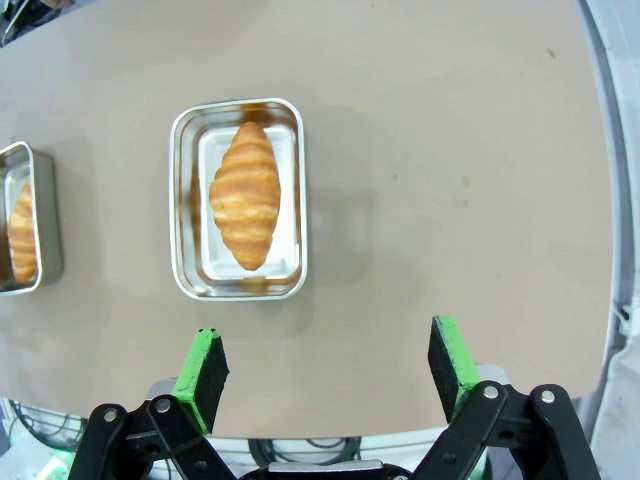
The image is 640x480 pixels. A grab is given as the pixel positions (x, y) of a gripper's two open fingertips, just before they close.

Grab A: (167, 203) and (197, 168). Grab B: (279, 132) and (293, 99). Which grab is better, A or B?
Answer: B

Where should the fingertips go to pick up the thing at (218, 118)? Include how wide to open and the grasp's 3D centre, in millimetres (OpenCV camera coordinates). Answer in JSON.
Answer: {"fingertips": [[161, 188], [204, 183]], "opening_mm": 51, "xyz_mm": [-146, -64, 360]}

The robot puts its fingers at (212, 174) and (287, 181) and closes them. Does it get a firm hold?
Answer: Yes

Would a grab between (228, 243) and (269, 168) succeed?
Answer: No

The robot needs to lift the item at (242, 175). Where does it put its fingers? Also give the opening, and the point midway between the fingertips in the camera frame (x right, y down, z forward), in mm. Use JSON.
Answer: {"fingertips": [[206, 196], [291, 196]], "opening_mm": 87, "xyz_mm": [-72, -51, 351]}

